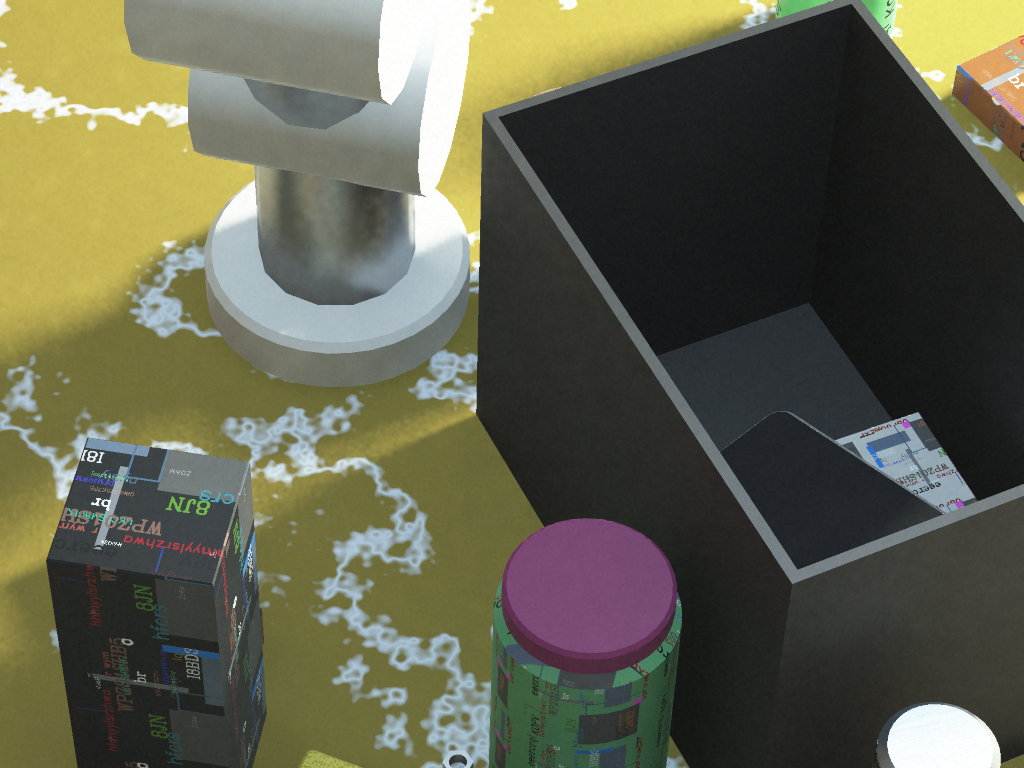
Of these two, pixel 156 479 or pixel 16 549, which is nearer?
pixel 156 479

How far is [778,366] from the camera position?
64.54 inches

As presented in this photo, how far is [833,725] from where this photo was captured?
1.381 m

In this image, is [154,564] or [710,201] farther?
[710,201]

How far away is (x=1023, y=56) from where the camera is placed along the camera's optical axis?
5.794 ft

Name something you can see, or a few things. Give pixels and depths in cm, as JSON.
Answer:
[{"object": "box", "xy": [159, 609], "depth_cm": 132.1}]

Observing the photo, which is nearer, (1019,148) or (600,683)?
(600,683)

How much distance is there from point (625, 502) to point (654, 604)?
0.098m

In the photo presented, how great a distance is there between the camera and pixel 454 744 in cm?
148.5

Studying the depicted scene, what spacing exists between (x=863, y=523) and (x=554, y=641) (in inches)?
7.09

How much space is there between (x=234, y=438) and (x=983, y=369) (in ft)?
1.268

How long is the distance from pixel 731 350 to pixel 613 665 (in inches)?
13.52

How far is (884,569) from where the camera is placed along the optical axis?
130.2 cm

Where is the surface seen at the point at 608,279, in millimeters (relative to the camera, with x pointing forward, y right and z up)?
(1575, 49, 53)

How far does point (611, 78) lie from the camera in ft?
4.811

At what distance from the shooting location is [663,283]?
5.245 feet

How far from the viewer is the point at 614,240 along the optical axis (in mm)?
1555

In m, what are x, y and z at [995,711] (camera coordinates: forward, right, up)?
(1.442, 0.224, -0.152)
